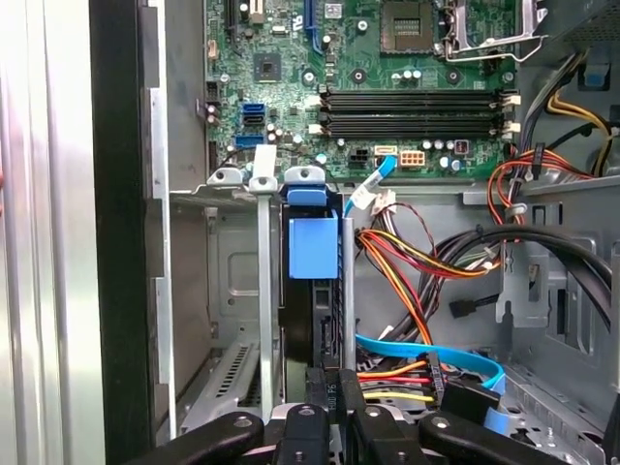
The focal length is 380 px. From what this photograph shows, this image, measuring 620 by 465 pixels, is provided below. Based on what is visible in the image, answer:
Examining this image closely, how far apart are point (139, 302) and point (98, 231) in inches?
1.27

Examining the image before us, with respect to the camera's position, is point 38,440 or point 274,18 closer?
point 274,18

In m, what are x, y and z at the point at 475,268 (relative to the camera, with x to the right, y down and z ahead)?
(0.115, 0.022, 0.265)

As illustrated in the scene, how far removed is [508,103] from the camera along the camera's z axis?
0.949 ft

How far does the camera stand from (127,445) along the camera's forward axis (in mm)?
154

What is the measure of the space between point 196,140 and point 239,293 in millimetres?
129

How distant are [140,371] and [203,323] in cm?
14.5

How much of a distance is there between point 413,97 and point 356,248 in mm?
128

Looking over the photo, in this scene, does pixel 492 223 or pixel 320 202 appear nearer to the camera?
pixel 320 202

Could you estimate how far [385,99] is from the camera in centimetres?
30.0

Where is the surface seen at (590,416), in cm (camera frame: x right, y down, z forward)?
(16.8, 10.7, 22.7)

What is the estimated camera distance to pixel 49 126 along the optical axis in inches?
12.65

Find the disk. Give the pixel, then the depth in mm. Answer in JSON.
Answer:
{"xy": [315, 292], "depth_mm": 173}

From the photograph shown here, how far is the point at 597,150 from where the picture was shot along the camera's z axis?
317mm

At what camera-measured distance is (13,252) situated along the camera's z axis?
1.067 feet

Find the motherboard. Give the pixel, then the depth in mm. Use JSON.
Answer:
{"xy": [378, 78], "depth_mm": 305}

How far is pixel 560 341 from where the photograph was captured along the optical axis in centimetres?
25.7

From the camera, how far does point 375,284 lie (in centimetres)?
32.6
